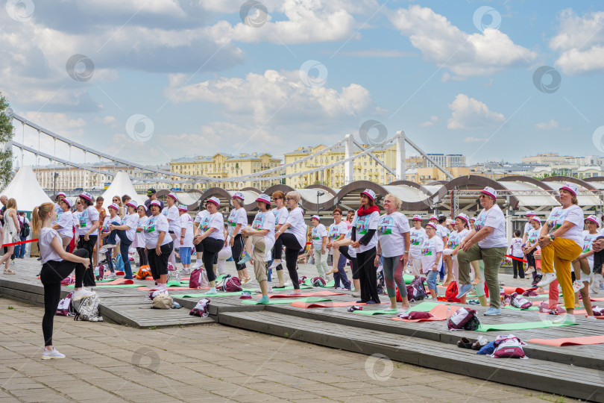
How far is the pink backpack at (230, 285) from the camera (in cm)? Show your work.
Opposite edges: (222, 284), (241, 284)
Actual span: about 35.3 cm
Apparent span = 241 - 222 = 19 px
Focal length: about 660 px
Depth = focal length * actual span / apparent span = 660 * 35.3 / 19 = 1226.2 cm
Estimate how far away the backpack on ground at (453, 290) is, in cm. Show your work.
Opposite edges: (452, 281), (454, 302)
Actual span: about 36.0 cm
Apparent span = sqrt((454 - 452)^2 + (302 - 281)^2) = 21 px
Depth = focal length * actual span / apparent span = 660 * 36.0 / 21 = 1131.4 cm
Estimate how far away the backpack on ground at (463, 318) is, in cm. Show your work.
Opposite edges: (447, 321), (479, 321)
Actual span: about 37.8 cm
Apparent span = 479 - 447 = 32 px
Depth = focal length * actual span / apparent span = 660 * 37.8 / 32 = 779.6 cm
